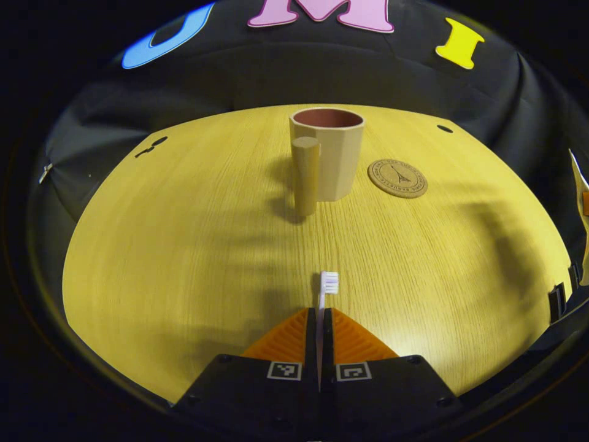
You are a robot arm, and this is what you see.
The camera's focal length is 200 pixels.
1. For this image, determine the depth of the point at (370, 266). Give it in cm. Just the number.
16.6
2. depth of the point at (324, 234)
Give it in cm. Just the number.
19.3
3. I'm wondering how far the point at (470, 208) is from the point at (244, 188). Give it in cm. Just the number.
32.4
